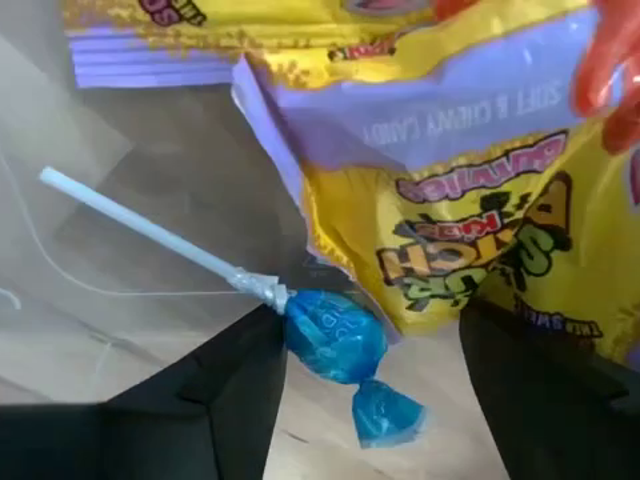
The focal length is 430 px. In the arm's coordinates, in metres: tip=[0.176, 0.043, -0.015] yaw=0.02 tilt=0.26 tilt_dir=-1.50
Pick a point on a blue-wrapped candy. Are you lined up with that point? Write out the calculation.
Blue-wrapped candy: pixel (335, 332)
Where the gripper would land: (381, 313)
Gap right in the image ≈ -0.012 m
Gap up in the image ≈ 0.007 m, after correcting for the viewing angle (in raw pixels, the point is below the landing spot)
Image right, in the arm's axes = (cos(yaw), sin(yaw)) = (cos(0.02), sin(0.02)) = (1.000, 0.020)
Image up, in the arm's axes = (-sin(yaw), cos(yaw)) = (-0.020, 1.000)
Move = gap right × image right + gap up × image up = -0.012 × (1.000, 0.020) + 0.007 × (-0.020, 1.000) = (-0.012, 0.007) m
Goal = tip + move = (0.176, 0.043) + (-0.012, 0.007) = (0.164, 0.050) m
Length of the move = √((-0.012)² + 0.007²) = 0.014 m
Lined up (within 0.02 m)? 0.014 < 0.02, so yes
